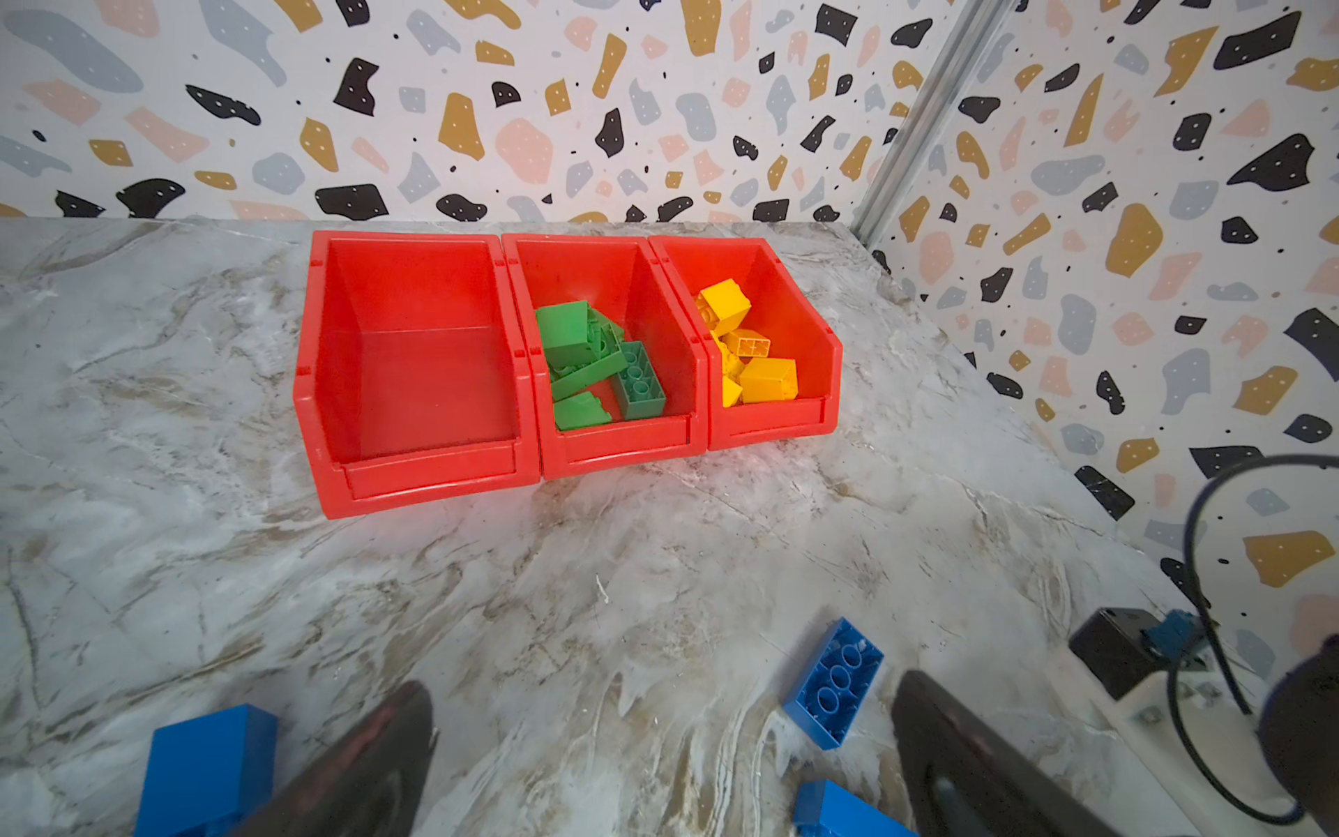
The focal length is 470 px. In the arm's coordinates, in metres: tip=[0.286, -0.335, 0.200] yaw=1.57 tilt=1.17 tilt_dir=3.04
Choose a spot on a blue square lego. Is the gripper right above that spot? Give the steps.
Blue square lego: pixel (825, 699)
Spot straight below the gripper: (572, 801)
Offset right in the image: about 0.143 m
Offset up in the image: about 0.047 m
Image right, in the arm's axes = (cos(yaw), sin(yaw)) = (cos(1.57), sin(1.57)) = (0.001, 1.000)
Image up, in the arm's axes = (-sin(yaw), cos(yaw)) = (-1.000, 0.001)
Move = offset right * image right + offset up * image up = 0.143 * (0.001, 1.000) + 0.047 * (-1.000, 0.001) = (-0.047, 0.143) m
Goal = tip + move = (0.286, -0.335) + (-0.047, 0.143) = (0.239, -0.192) m
Length of the move = sqrt((-0.047)^2 + 0.143^2) = 0.151 m
Lined up (within 0.02 m)? 0.151 >= 0.02, so no
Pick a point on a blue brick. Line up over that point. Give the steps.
Blue brick: pixel (816, 803)
Spot straight below the gripper: (572, 801)
Offset right in the image: about 0.121 m
Offset up in the image: about -0.001 m
Image right, in the arm's axes = (cos(yaw), sin(yaw)) = (cos(1.57), sin(1.57)) = (0.001, 1.000)
Image up, in the arm's axes = (-sin(yaw), cos(yaw)) = (-1.000, 0.001)
Move = offset right * image right + offset up * image up = 0.121 * (0.001, 1.000) + (-0.001) * (-1.000, 0.001) = (0.001, 0.121) m
Goal = tip + move = (0.286, -0.335) + (0.001, 0.121) = (0.287, -0.214) m
Length of the move = sqrt(0.001^2 + 0.121^2) = 0.121 m
Lined up to begin with (within 0.02 m)? 0.121 >= 0.02, so no
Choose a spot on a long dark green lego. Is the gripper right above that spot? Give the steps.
Long dark green lego: pixel (639, 390)
Spot straight below the gripper: (572, 801)
Offset right in the image: about 0.022 m
Offset up in the image: about 0.244 m
Image right, in the arm's axes = (cos(yaw), sin(yaw)) = (cos(1.57), sin(1.57)) = (0.001, 1.000)
Image up, in the arm's axes = (-sin(yaw), cos(yaw)) = (-1.000, 0.001)
Move = offset right * image right + offset up * image up = 0.022 * (0.001, 1.000) + 0.244 * (-1.000, 0.001) = (-0.244, 0.022) m
Goal = tip + move = (0.286, -0.335) + (-0.244, 0.022) = (0.042, -0.313) m
Length of the move = sqrt((-0.244)^2 + 0.022^2) = 0.245 m
Lined up (within 0.02 m)? 0.245 >= 0.02, so no
